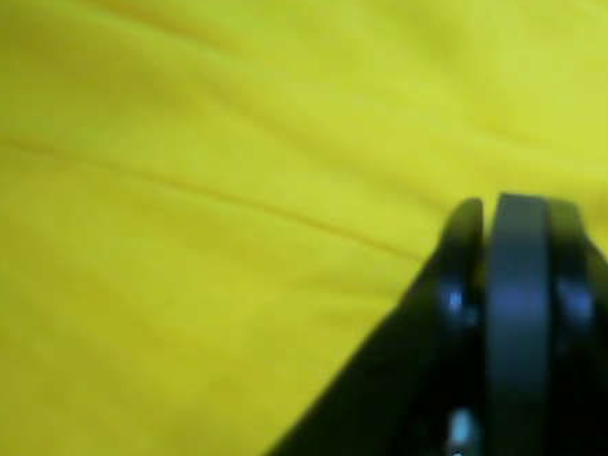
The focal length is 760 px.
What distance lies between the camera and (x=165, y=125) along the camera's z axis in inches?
6.18

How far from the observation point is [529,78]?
5.95 inches

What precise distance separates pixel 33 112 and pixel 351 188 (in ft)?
0.202

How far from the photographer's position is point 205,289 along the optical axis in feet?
0.481

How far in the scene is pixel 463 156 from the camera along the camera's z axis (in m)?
0.142

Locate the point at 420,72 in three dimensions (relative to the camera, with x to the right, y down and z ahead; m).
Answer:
(0.024, -0.032, 0.159)

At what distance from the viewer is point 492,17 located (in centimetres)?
15.8

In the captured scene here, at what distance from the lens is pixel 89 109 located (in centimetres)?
16.2

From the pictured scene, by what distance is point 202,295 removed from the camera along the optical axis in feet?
0.480

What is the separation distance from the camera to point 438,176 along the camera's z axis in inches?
5.58

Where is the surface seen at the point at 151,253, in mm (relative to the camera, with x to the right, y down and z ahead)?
(-26, 5, 150)

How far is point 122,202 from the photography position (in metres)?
0.154

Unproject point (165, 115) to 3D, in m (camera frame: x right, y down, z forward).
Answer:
(-0.024, -0.020, 0.157)
